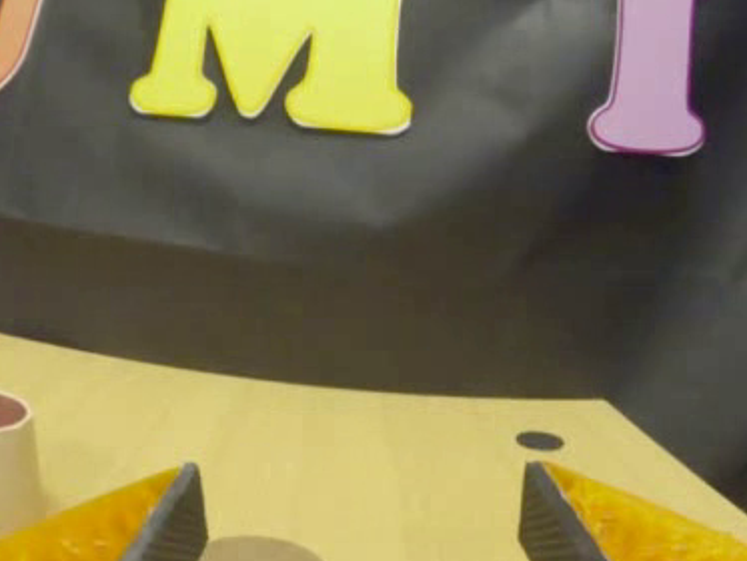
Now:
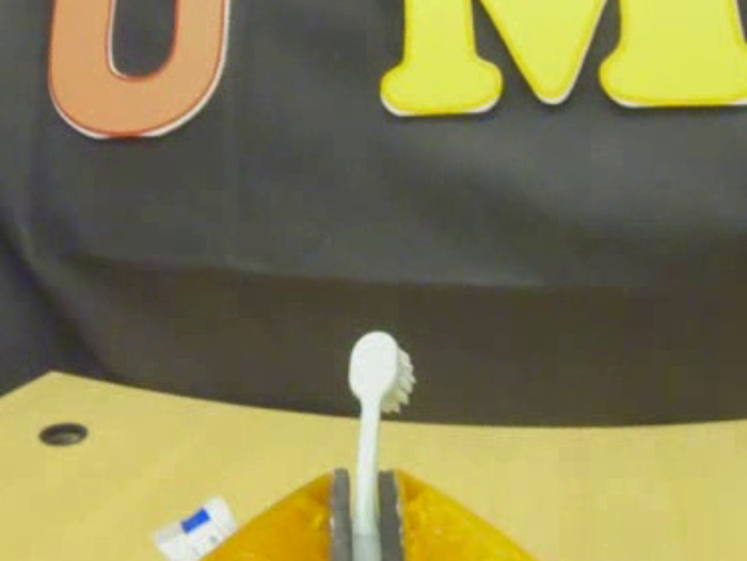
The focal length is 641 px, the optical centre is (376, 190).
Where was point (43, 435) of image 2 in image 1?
out of view
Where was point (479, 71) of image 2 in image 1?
[201, 87]
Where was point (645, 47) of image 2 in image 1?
[322, 84]
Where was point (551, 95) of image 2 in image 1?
[248, 111]
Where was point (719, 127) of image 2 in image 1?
[370, 149]
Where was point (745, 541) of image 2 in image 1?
[343, 454]
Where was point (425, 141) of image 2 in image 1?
[156, 134]
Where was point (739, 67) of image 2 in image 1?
[388, 106]
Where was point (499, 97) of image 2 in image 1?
[212, 108]
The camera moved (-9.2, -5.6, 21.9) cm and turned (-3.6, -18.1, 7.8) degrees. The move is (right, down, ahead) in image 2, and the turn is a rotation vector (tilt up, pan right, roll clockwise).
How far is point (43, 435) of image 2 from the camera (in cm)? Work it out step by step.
In image 1: out of view, so can't triangulate
Estimated depth ≈ 58.7 cm
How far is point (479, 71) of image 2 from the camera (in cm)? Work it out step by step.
In image 1: (201, 87)
Lens distortion: too large to triangulate
Estimated depth ≈ 58.0 cm
